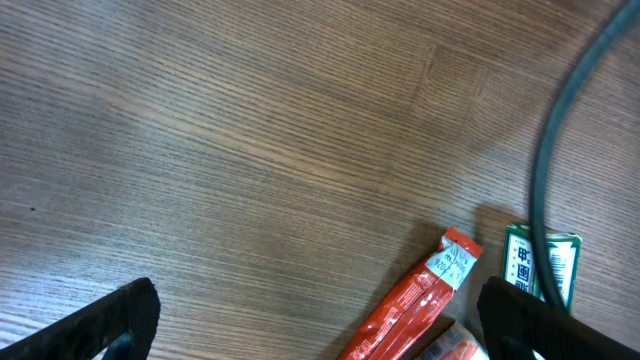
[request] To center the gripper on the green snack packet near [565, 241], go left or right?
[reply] The answer is right.
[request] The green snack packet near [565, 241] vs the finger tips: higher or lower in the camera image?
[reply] In the camera image, the green snack packet near [565, 241] appears higher than the finger tips.
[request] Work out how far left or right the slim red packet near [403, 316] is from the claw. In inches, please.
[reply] Roughly 2.0 in right.
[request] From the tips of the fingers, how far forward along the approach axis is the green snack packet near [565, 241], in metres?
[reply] It's 0.082 m.
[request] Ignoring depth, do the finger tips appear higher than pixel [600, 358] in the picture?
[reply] Yes.
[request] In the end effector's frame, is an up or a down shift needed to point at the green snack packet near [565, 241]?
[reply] Go down.
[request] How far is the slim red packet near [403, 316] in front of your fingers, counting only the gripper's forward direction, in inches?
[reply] Close to 2.8 in.
